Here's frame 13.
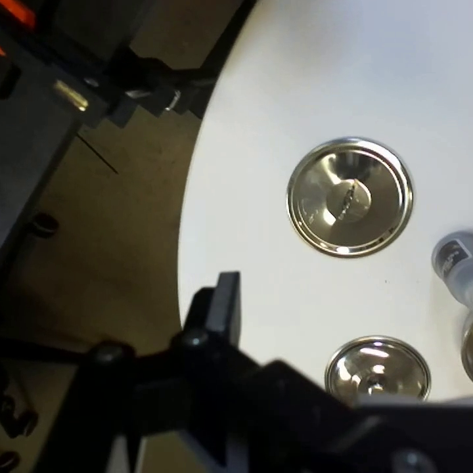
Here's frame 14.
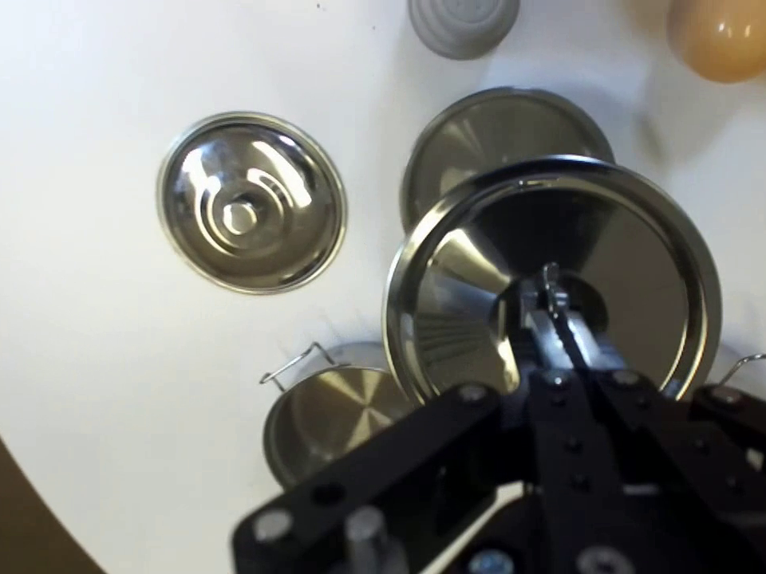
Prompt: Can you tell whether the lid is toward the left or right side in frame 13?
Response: Right.

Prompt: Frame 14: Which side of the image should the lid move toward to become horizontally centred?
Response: Right.

